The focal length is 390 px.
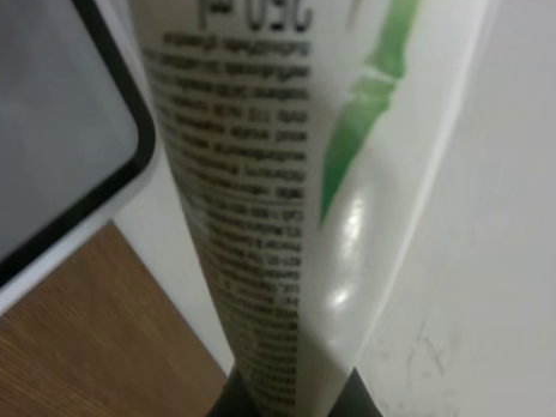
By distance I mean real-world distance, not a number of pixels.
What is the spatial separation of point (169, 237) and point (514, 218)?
200 millimetres

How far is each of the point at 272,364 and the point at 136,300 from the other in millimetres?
223

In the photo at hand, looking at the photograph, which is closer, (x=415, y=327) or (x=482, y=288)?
(x=482, y=288)

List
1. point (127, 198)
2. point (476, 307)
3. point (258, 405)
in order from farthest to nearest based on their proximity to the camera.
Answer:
point (476, 307) → point (127, 198) → point (258, 405)

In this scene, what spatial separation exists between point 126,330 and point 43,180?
0.165 meters

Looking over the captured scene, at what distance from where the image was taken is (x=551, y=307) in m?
0.233

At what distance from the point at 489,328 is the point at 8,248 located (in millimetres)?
271

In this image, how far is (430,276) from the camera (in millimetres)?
230

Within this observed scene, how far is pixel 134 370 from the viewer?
257mm

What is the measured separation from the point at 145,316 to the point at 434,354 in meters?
0.211

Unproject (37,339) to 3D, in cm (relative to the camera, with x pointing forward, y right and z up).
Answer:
(19.3, -11.7, -6.4)

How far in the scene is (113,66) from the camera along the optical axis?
0.127 metres

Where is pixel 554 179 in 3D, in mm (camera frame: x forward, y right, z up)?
(178, 131, 14)

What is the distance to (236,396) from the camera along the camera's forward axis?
63 millimetres

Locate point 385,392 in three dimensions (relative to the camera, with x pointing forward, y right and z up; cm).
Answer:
(33.7, 9.5, -16.2)

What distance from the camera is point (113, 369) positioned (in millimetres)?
239

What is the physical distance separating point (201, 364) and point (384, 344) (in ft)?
0.513

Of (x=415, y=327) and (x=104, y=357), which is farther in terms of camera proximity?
(x=415, y=327)

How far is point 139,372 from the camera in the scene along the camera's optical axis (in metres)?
0.261

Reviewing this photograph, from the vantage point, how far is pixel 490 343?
10.41 inches

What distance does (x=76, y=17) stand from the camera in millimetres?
115

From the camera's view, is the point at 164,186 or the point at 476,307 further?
the point at 476,307

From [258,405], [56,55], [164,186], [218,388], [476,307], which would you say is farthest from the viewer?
[218,388]
